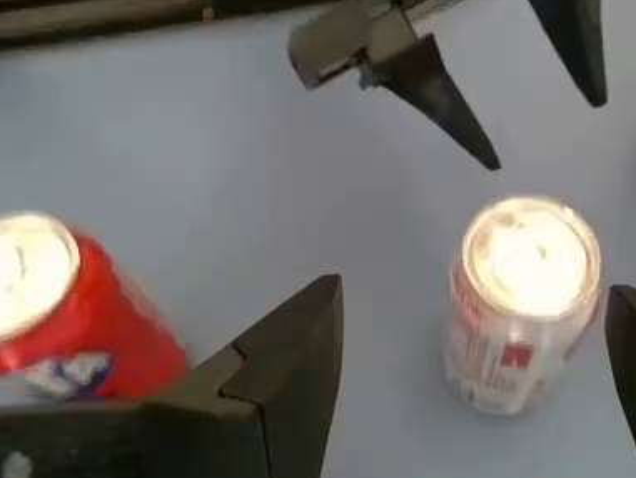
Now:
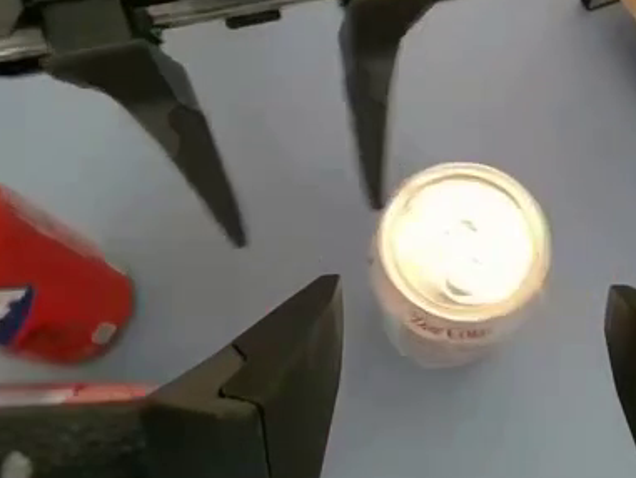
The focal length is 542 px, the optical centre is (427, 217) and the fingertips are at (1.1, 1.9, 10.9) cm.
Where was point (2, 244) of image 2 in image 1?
[102, 314]
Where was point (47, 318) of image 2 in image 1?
[118, 385]
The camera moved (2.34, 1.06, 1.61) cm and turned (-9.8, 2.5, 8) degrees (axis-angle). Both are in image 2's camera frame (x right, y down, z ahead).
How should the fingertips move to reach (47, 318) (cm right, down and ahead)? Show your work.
In image 1: (118, 385)
Lens distortion: small
Without the rotation = (118, 385) rotated by (9.8, -2.5, -8) degrees = (120, 332)
Shift in x = 120 - 47 = 73 px
Pixels from centre = 120 - 427 = -307 px
Depth = (focal length * move right - pixels from centre * move ahead) / shift = (542 * 2.34 - (-307) * 1.61) / 73 = (1268.28 - (-494.27)) / 73 = 1762.55 / 73 = 24.1 cm
Right of the camera: about -17.1 cm
Down from the camera: about 4.5 cm
From the fingertips = (right, down, depth) - fingertips = (-17.1, 4.5, 24.1) - (1.1, 1.9, 10.9) = (-18.2, 2.6, 13.2) cm
Would closing now pinch that exact spot? no
